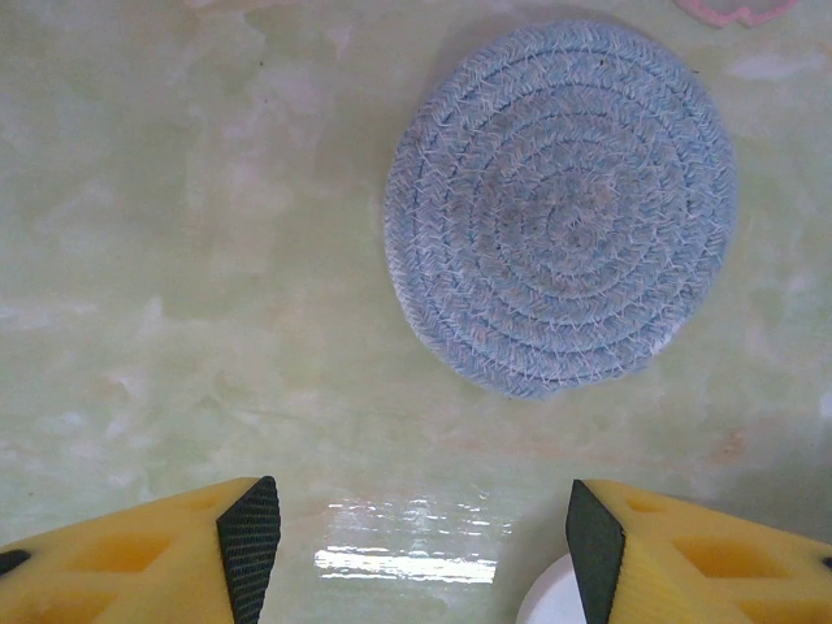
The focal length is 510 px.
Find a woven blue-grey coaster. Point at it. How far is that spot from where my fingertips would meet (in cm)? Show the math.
Where the fingertips would meet: at (421, 471), depth: about 9.5 cm
Woven blue-grey coaster: at (562, 200), depth: about 14.7 cm
Forward = object depth - fingertip depth = 14.7 - 9.5 = 5.2 cm
Right of the fingertips: about 4.1 cm
Down from the fingertips: about -6.2 cm
Distance = sqrt(forward^2 + right^2 + down^2) = sqrt(5.2^2 + 4.1^2 + (-6.2)^2) = 9.1 cm
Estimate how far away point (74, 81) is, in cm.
13.3
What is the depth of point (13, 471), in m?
0.148
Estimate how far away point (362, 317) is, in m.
0.152
